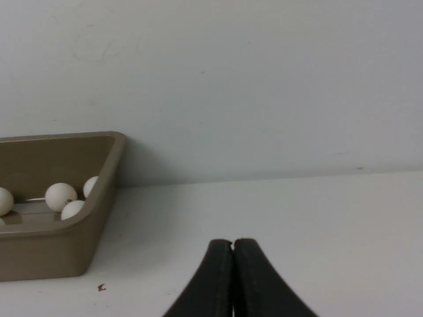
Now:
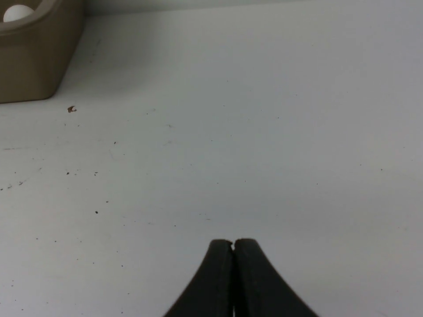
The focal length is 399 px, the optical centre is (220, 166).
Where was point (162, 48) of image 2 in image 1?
[183, 223]
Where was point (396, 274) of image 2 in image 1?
out of view
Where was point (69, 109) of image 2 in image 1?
[99, 287]
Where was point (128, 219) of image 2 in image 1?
out of view
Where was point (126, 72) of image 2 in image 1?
[150, 248]
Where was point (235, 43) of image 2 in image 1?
[247, 219]
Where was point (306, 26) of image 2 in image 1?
[309, 203]
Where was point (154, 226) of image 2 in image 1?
out of view
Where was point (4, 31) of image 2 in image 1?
[55, 230]
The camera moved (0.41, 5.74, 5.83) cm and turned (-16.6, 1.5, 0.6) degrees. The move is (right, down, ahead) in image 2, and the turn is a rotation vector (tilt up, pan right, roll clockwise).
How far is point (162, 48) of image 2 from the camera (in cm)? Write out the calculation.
Same point in image 1: (183, 223)
Lens distortion: small
Corrected for the turn = (183, 223) rotated by (16.6, -1.5, -0.6) degrees = (172, 107)
Disparity in y = 107 - 48 = 59 px
Pixels from centre = 107 - 166 = -59 px
Depth = (focal length · move down - pixels from centre · move ahead) / disparity = (399 · 5.74 - (-59) · 5.83) / 59 = (2290.26 - (-343.97)) / 59 = 2634.23 / 59 = 44.6 cm
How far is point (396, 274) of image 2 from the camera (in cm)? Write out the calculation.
Same point in image 1: out of view, so can't triangulate
Depth ≈ 24.6 cm
